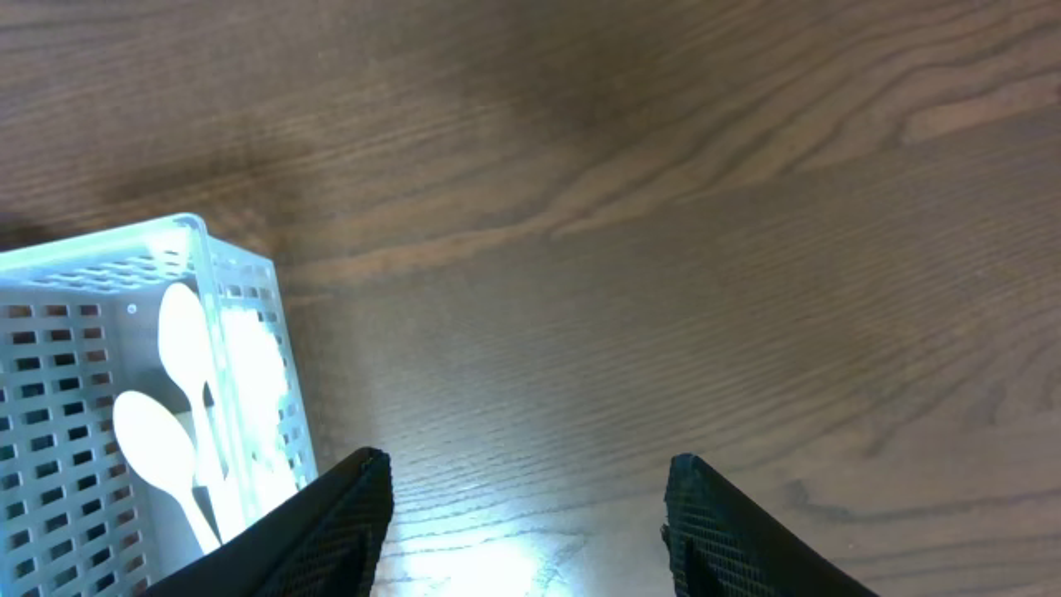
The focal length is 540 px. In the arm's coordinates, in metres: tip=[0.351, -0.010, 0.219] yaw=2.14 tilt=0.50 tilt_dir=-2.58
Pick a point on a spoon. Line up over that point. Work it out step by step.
Spoon: pixel (153, 438)
Where the gripper would land: (525, 380)
Error right in the image ≈ -0.213 m
Error up in the image ≈ -0.034 m
Image right, in the arm's axes = (cos(yaw), sin(yaw)) = (cos(2.14), sin(2.14)) = (-0.539, 0.842)
Image up, in the arm's axes = (-sin(yaw), cos(yaw)) = (-0.842, -0.539)
Move = error right * image right + error up * image up = -0.213 * (-0.539, 0.842) + (-0.034) * (-0.842, -0.539) = (0.143, -0.161) m
Goal = tip + move = (0.351, -0.010) + (0.143, -0.161) = (0.494, -0.171) m
Distance to move = sqrt(0.143^2 + (-0.161)^2) = 0.215 m
Lined up before moving (within 0.02 m)? 0.215 >= 0.02, so no
